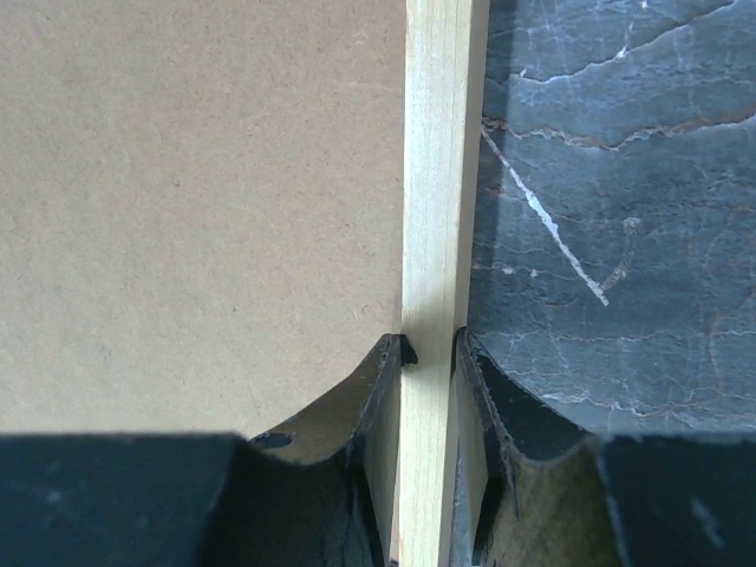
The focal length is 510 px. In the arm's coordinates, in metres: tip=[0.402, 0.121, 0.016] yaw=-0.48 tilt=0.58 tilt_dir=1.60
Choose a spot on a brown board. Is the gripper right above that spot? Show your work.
Brown board: pixel (170, 132)
Spot straight below the gripper: (430, 339)
Gap right in the image ~ -0.086 m
Gap up in the image ~ 0.057 m
Image right, in the arm's axes = (cos(yaw), sin(yaw)) = (cos(-0.48), sin(-0.48)) = (0.887, -0.462)
Image up, in the arm's axes = (-sin(yaw), cos(yaw)) = (0.462, 0.887)
Move = gap right * image right + gap up * image up = -0.086 * (0.887, -0.462) + 0.057 * (0.462, 0.887) = (-0.050, 0.090) m
New position = tip + move = (0.402, 0.121) + (-0.050, 0.090) = (0.352, 0.211) m
Length of the move = sqrt((-0.050)**2 + 0.090**2) = 0.103 m
Lined up (within 0.02 m)? 0.103 >= 0.02, so no
